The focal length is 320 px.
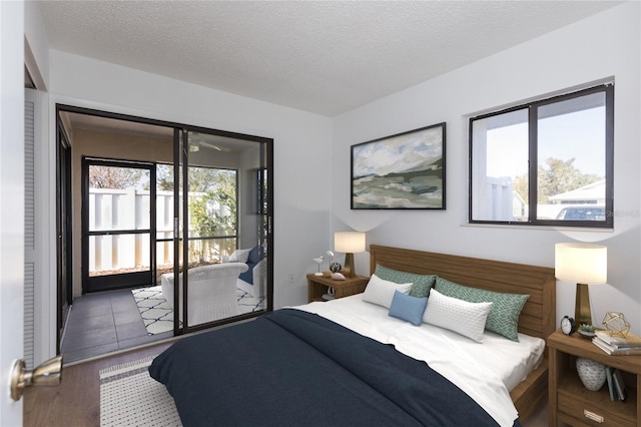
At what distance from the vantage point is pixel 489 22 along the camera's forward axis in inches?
89.4

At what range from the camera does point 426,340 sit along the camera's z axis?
220cm

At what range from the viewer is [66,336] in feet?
11.2

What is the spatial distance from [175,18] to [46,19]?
0.94 m

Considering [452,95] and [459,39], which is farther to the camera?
[452,95]

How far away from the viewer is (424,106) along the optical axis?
3.28m

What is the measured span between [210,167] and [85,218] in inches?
117

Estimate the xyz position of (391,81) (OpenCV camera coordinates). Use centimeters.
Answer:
(73, -136, 328)

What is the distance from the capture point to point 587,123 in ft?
7.55

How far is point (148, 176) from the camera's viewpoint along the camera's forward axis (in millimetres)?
5699

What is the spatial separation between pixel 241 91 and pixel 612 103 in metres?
3.28

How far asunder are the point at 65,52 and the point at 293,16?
2.07 m

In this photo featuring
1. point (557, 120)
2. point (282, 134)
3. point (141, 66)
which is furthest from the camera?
point (282, 134)

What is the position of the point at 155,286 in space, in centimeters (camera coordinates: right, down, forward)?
(-296, 131, 570)

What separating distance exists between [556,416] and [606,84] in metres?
2.20

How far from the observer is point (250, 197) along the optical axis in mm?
3914

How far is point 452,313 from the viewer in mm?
2344

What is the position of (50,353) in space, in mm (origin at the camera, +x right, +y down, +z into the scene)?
(-2267, 1173, 2662)

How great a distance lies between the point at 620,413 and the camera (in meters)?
1.72

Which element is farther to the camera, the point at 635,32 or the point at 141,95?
the point at 141,95

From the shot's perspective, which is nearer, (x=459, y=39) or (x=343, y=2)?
(x=343, y=2)

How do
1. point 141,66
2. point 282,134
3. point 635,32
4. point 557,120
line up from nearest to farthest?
point 635,32 → point 557,120 → point 141,66 → point 282,134

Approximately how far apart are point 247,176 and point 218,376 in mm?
2543
